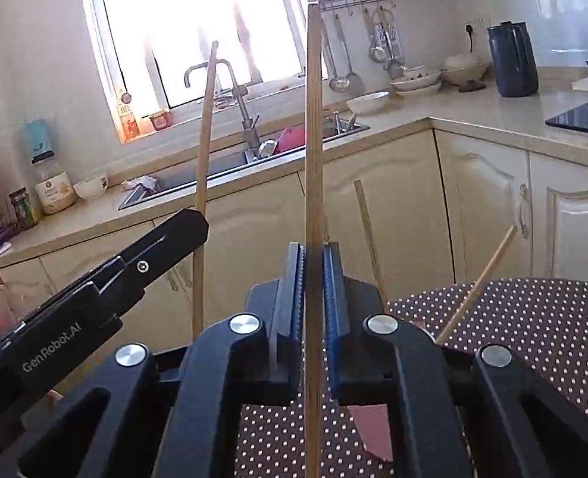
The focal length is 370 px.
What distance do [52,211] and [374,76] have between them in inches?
59.41

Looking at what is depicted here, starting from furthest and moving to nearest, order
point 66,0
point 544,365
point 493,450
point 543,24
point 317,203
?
point 66,0 > point 543,24 > point 544,365 > point 317,203 > point 493,450

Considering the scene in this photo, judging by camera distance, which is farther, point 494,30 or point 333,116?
point 333,116

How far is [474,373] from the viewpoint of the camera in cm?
7.1

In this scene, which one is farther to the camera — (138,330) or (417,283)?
(417,283)

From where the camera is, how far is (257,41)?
1445 millimetres

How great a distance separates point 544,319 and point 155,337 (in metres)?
1.090

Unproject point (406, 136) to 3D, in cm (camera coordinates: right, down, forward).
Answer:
(33.2, -29.5, 101.0)

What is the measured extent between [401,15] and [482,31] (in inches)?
15.19

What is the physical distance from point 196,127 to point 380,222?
856mm

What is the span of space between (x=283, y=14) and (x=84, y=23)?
905mm

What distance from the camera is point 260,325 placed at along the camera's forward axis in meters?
0.083

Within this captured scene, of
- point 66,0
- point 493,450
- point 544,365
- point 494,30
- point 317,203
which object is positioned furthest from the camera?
point 66,0

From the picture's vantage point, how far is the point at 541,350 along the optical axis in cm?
31.9

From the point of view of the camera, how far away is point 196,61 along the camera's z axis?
1.431 m

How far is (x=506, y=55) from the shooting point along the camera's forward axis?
2.806 feet

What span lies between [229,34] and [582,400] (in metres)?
1.670

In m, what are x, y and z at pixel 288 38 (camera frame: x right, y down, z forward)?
(-0.030, -0.885, 1.458)

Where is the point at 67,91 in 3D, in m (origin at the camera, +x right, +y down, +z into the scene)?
(-0.984, -0.567, 1.259)

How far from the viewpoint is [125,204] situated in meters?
1.069

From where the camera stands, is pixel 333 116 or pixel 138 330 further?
pixel 333 116

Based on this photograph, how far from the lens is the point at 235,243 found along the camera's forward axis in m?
1.044

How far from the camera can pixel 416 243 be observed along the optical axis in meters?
1.162
